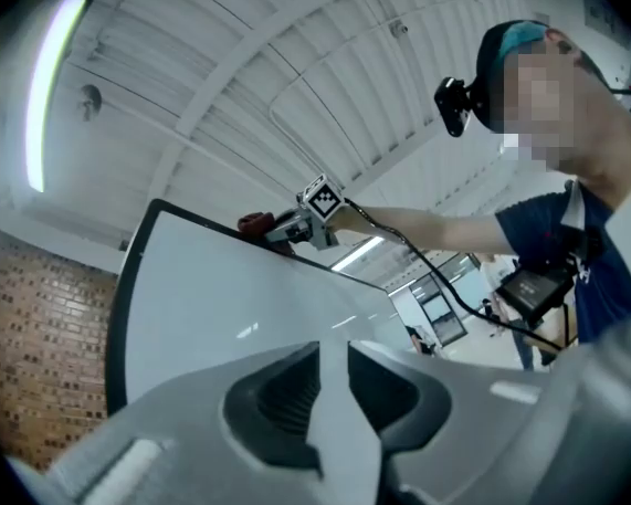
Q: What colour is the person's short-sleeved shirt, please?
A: Dark blue
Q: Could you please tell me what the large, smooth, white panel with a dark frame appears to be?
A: A whiteboard
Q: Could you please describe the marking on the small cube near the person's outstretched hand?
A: It has a black and white, blocky square pattern, like a printed marker tag.
Q: Distance from camera: which is greater, the surface at x=223, y=198 or the spot @ x=256, y=221?
A: the surface at x=223, y=198
Q: Camera-wise, the surface at x=381, y=190 or the surface at x=271, y=230, which is closer?
A: the surface at x=271, y=230
